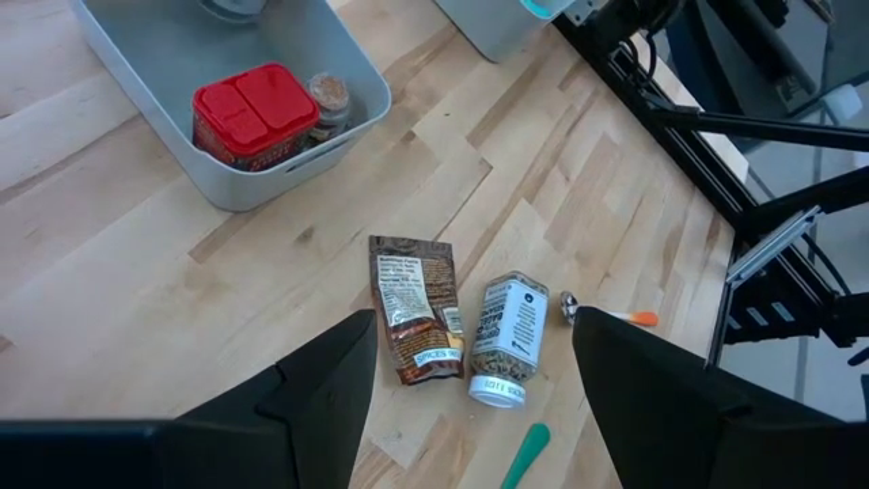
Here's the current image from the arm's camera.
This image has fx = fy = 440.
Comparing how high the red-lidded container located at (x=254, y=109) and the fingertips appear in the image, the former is higher.
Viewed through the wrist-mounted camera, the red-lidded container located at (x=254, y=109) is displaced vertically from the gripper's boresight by 44 mm up.
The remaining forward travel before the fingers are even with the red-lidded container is 177 mm.
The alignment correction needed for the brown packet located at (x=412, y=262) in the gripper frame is 33 mm to the left and 84 mm down.
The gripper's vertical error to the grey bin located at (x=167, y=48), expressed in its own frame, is 86 mm up.
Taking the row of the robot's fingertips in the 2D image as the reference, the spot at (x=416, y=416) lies below it.
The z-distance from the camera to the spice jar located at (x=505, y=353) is 346 mm.
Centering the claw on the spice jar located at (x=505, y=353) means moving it 42 mm to the right and 141 mm down.
